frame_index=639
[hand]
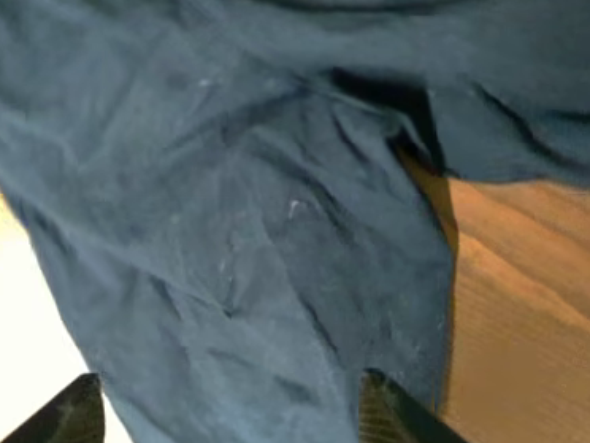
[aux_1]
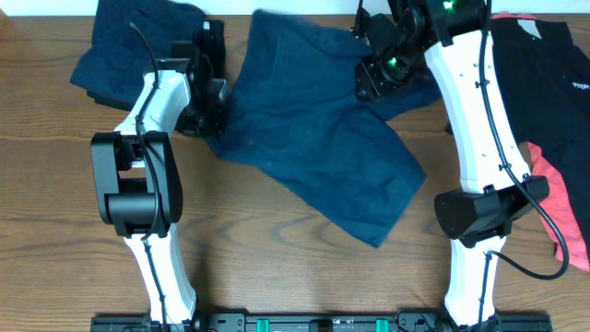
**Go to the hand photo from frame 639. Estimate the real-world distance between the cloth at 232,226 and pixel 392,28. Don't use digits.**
One hundred fifty-four millimetres.

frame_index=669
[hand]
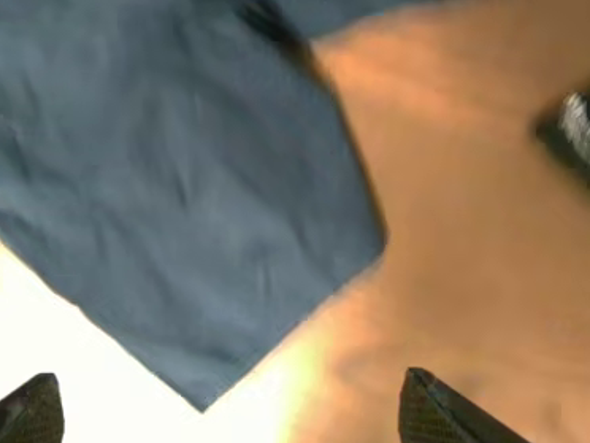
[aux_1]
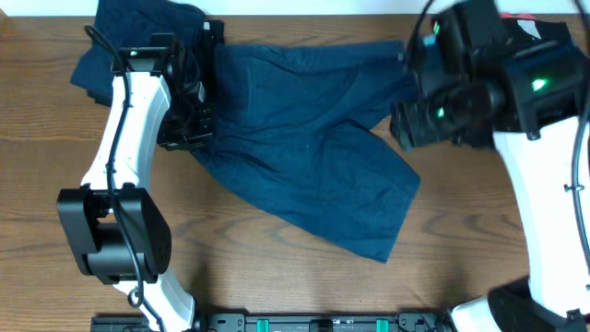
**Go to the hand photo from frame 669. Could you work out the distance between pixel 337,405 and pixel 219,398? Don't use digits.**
Ninety-eight millimetres.

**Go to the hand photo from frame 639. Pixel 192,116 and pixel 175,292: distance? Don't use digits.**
One hundred twenty millimetres.

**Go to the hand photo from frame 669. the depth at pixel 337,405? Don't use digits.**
Four hundred thirty-three millimetres.

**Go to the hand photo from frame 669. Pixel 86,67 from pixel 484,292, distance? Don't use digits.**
Three hundred sixty-five millimetres.

